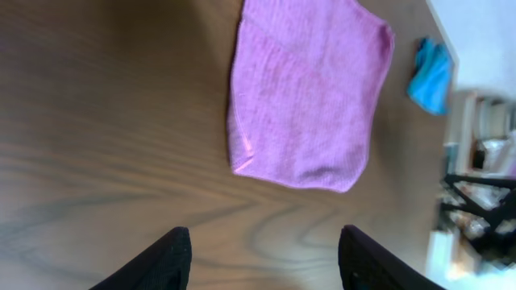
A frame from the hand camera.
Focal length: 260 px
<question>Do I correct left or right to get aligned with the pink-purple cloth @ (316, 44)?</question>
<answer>Right</answer>
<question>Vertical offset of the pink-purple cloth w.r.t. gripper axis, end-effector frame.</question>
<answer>3.9 centimetres up</answer>
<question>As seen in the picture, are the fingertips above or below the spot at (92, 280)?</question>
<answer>Above</answer>
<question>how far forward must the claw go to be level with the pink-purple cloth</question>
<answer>Around 30.3 centimetres</answer>
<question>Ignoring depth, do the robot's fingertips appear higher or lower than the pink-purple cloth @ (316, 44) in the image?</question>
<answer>Lower</answer>
